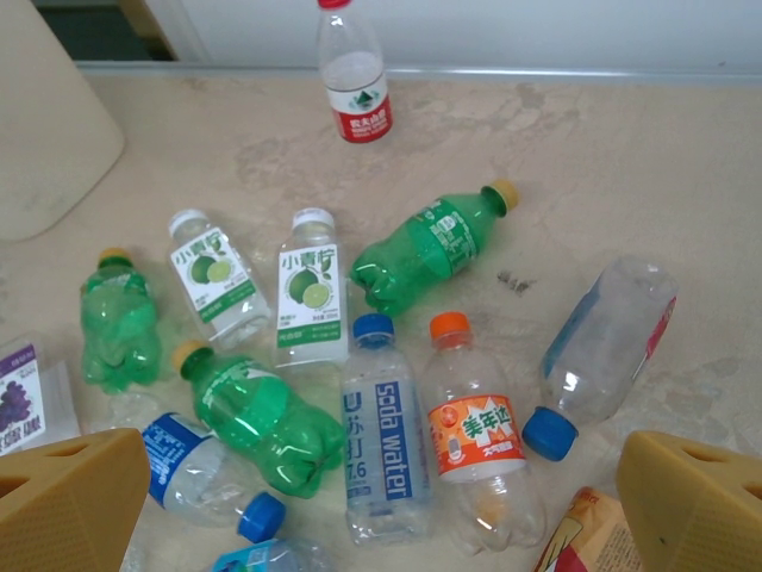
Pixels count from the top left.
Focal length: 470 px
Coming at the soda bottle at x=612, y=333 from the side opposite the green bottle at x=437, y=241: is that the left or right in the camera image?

Right

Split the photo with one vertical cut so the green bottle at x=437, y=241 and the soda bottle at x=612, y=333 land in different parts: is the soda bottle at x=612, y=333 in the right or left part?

Right

